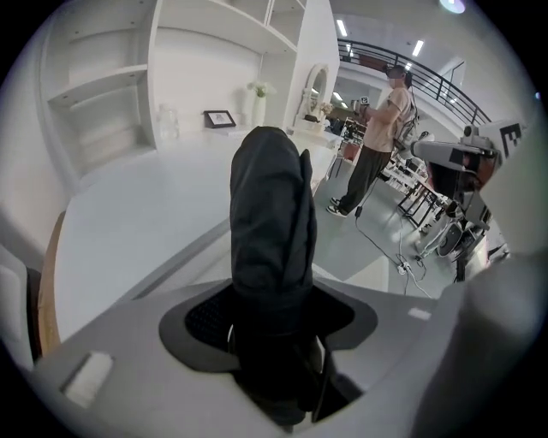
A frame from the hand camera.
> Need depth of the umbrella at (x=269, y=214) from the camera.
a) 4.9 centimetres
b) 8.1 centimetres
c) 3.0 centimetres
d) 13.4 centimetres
b)
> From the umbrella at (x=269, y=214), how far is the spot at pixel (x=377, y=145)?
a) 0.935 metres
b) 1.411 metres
b)
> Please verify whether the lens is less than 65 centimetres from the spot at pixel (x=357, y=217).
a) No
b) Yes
a)
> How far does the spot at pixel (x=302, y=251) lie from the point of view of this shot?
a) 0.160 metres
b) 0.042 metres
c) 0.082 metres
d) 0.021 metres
c)
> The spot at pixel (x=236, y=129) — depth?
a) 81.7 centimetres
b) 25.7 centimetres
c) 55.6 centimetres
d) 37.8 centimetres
c)
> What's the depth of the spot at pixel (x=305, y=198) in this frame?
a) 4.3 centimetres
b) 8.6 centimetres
b)
